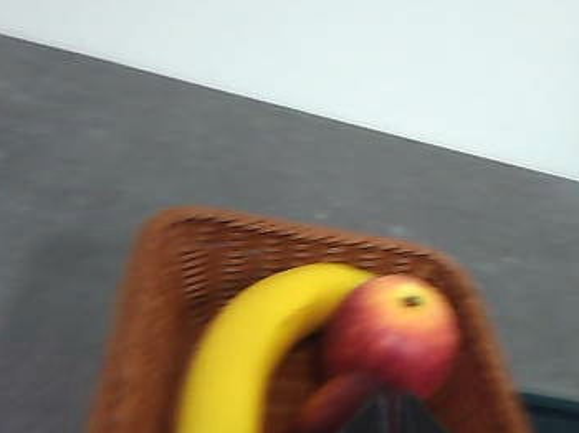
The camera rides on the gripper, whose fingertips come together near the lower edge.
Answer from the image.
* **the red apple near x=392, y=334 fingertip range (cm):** 25.0
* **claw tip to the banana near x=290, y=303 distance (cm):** 28.0
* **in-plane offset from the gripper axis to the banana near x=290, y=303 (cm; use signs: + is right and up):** [-5.6, -10.1]
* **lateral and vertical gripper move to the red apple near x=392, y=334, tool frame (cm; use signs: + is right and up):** [-0.1, -10.5]
